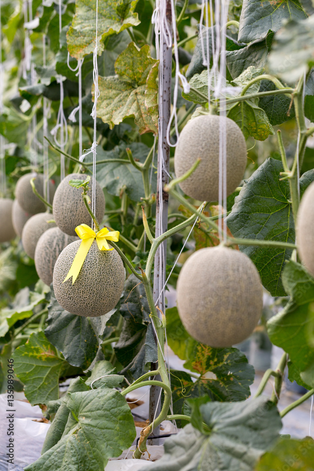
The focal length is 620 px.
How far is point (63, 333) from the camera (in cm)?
140.3
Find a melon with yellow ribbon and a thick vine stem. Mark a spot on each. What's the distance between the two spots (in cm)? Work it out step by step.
Melon with yellow ribbon: at (89, 274), depth ~ 111.4 cm
Thick vine stem: at (160, 370), depth ~ 112.0 cm
Gap across the image ~ 21.6 cm
Depth gap = 112.0 - 111.4 = 0.6 cm
Straight-line distance = sqrt(gap across the image**2 + depth gap**2) = sqrt(21.6**2 + 0.6**2) = 21.6 cm
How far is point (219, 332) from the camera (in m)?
0.891
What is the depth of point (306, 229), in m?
0.853
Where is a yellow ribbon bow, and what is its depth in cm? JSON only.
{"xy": [87, 245], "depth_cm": 113.6}
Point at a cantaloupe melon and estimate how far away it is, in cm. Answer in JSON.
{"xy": [219, 296], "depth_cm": 88.5}
